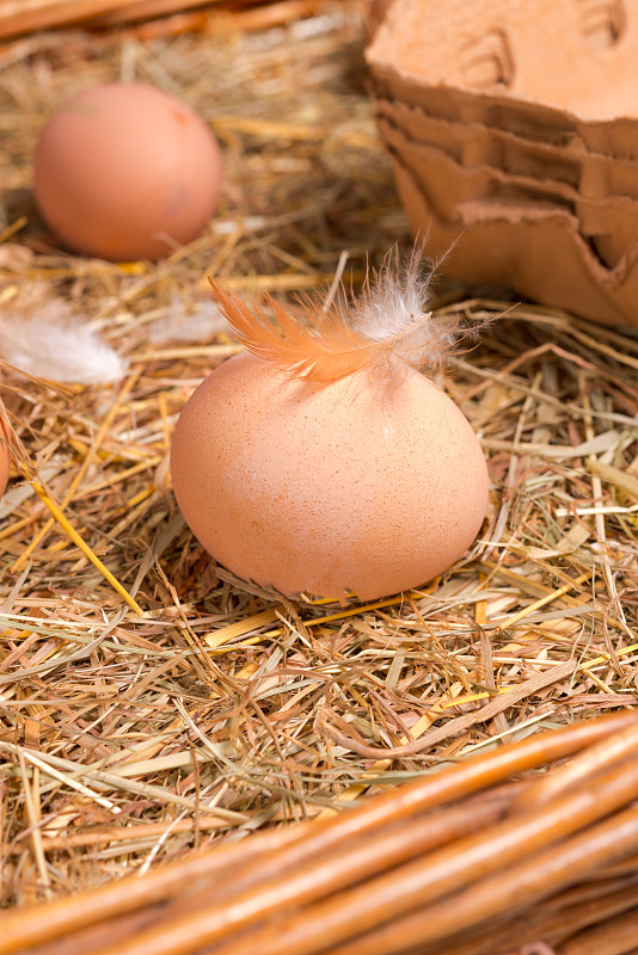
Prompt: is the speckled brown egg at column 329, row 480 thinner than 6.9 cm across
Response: Yep

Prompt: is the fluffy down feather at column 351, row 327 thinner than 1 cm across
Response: Nope

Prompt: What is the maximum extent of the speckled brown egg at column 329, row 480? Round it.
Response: About 5 cm

